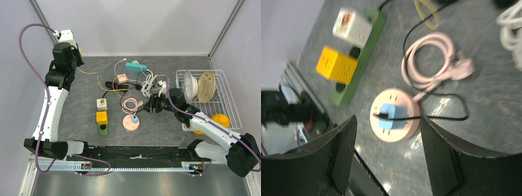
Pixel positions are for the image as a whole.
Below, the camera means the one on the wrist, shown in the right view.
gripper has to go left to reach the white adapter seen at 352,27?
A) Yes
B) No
A) Yes
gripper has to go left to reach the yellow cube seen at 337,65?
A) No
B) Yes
B) Yes
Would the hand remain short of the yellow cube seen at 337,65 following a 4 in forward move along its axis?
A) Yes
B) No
A) Yes
